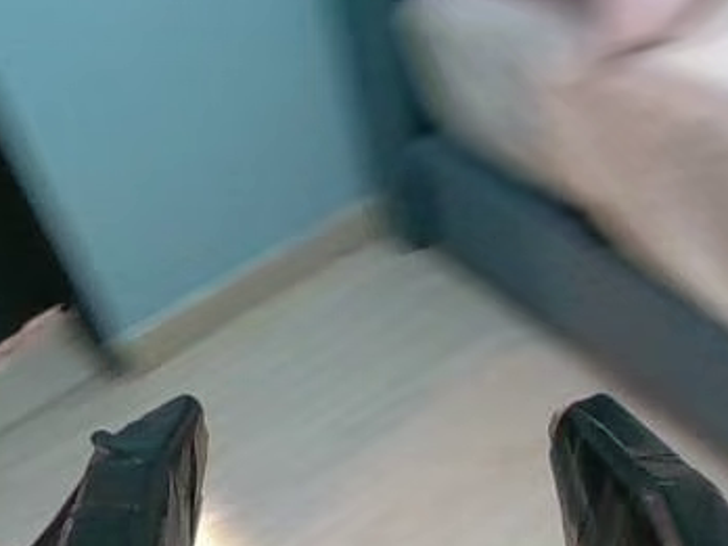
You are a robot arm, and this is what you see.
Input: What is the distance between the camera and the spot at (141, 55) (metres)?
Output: The spot at (141, 55) sits about 0.917 m away.
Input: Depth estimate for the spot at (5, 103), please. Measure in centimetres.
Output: Approximately 88.1 cm.
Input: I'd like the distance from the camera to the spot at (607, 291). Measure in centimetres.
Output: It's roughly 99.3 cm from the lens.
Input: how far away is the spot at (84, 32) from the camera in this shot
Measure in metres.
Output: Looks like 0.882 m.
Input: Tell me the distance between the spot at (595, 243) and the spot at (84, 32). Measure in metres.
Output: Roughly 0.596 m.
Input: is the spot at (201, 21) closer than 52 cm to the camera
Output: No
